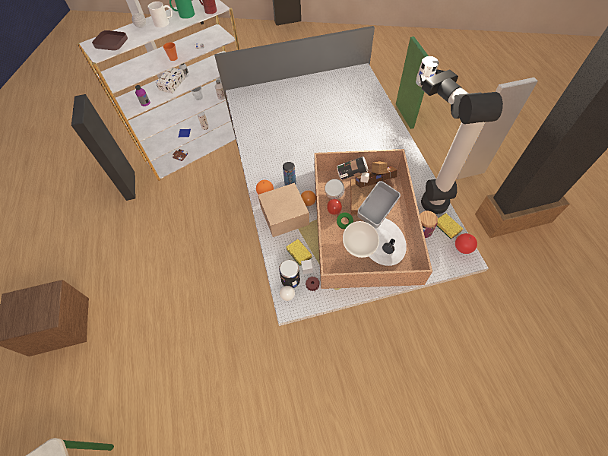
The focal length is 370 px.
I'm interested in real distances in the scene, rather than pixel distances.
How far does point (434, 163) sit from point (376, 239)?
155.9cm

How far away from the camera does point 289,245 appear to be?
151.0 centimetres

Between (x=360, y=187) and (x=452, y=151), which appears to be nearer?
(x=452, y=151)

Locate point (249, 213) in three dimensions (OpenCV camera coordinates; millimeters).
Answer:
(-373, -102, 2542)

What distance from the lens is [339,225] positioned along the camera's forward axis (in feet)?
4.93

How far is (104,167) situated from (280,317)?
5.479 ft

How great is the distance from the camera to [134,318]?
217.0cm

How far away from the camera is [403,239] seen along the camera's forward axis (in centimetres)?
152.9

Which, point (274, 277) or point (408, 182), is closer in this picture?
point (274, 277)

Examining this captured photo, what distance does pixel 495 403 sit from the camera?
1874 millimetres

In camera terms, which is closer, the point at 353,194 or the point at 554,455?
the point at 353,194

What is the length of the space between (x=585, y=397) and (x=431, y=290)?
887 millimetres

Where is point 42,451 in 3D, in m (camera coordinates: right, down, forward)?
(-1.002, 0.857, 1.420)

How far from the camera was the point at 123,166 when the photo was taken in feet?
8.34

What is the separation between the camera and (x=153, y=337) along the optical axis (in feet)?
6.90

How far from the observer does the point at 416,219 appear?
148.3 cm

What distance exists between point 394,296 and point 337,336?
0.41 m

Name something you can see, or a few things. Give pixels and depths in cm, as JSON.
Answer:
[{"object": "sponge", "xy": [448, 226], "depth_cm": 153.8}, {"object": "box", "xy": [283, 210], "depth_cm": 152.4}, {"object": "ball", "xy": [287, 292], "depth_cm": 137.2}]
